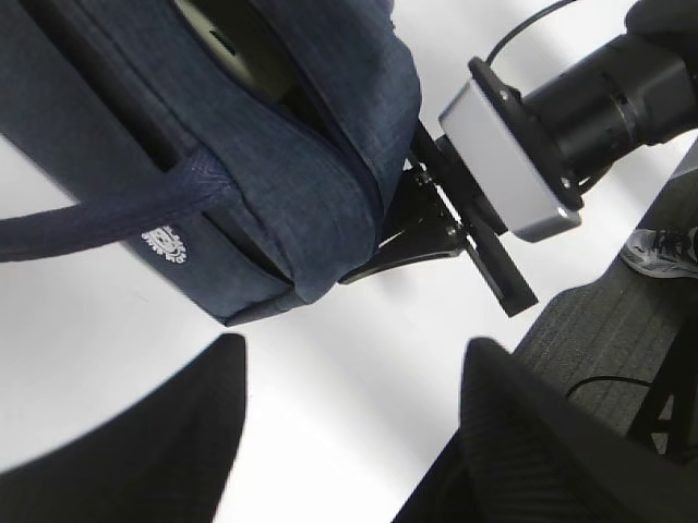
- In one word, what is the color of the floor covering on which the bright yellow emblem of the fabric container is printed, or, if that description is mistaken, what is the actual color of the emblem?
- White
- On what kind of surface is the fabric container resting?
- A smooth white surface
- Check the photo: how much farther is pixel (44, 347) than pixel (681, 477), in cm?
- Roughly 27.7 cm.
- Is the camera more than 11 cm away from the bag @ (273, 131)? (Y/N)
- Y.
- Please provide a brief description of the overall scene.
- A dark blue fabric container with a strap and a small white emblem rests on a white surface. A robotic gripper with black and silver parts is positioned beside it, with dark blurred gripper fingers at the bottom of the view. A shoe and a dark floor covering are visible at the right.
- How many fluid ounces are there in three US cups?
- 24 fluid ounces
